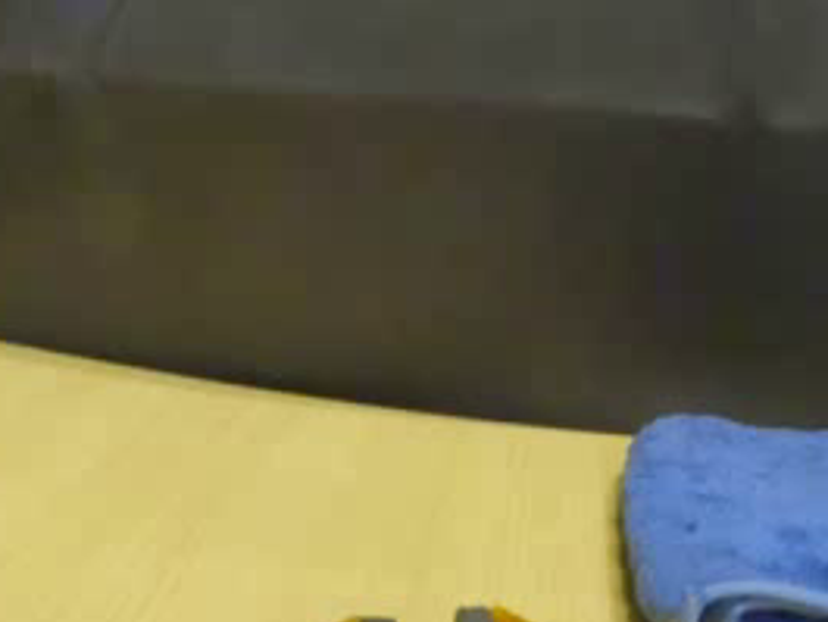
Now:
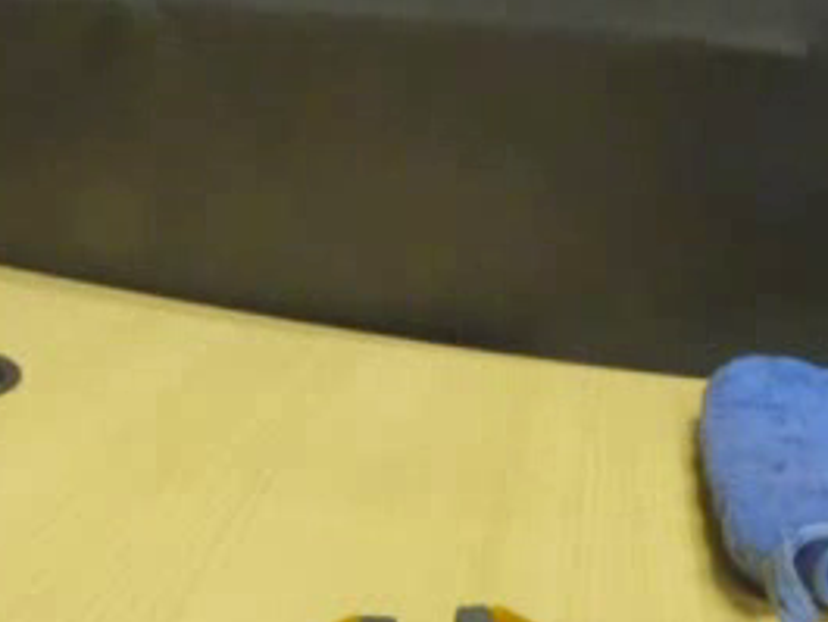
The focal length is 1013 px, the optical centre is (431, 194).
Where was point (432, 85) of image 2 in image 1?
[357, 153]
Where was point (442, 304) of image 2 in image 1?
[372, 365]
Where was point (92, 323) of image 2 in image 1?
[32, 387]
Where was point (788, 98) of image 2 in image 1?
[706, 160]
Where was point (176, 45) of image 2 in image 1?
[109, 114]
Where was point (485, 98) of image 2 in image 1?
[409, 165]
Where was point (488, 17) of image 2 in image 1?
[410, 85]
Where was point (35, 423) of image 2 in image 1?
out of view
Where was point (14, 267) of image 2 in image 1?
out of view
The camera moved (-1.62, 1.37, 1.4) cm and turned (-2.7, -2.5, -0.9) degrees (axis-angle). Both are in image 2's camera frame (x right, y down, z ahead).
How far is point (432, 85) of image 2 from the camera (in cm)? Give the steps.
Match in image 1: (357, 153)
Lens distortion: too large to triangulate
Depth by eye ≈ 52.5 cm
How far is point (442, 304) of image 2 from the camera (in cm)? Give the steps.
Match in image 1: (372, 365)
Lens distortion: too large to triangulate
Depth by eye ≈ 56.2 cm
